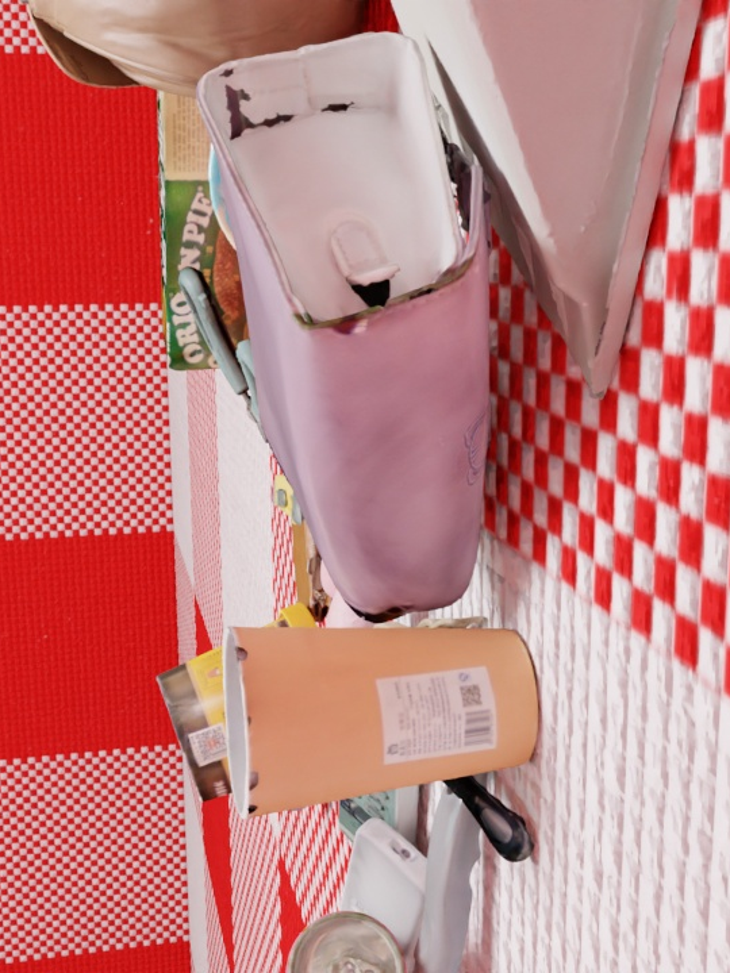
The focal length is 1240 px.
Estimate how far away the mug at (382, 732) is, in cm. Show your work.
Edge pixels: (227, 723), (539, 709)
Real size ≈ 13.1 cm
Size in pixels = sqrt((539 - 227)^2 + (723 - 709)^2) = 312 px
Depth = focal length * real size / size in pixels = 1240 * 13.1 / 312 = 52.1 cm
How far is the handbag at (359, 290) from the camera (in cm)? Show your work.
Edge pixels: (326, 44), (397, 617)
Real size ≈ 23.0 cm
Size in pixels = sqrt((397 - 326)^2 + (617 - 44)^2) = 577 px
Depth = focal length * real size / size in pixels = 1240 * 23.0 / 577 = 49.4 cm
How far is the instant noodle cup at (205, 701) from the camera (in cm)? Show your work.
Edge pixels: (165, 703), (316, 622)
Real size ≈ 12.0 cm
Size in pixels = sqrt((316 - 165)^2 + (703 - 622)^2) = 171 px
Depth = focal length * real size / size in pixels = 1240 * 12.0 / 171 = 87.0 cm
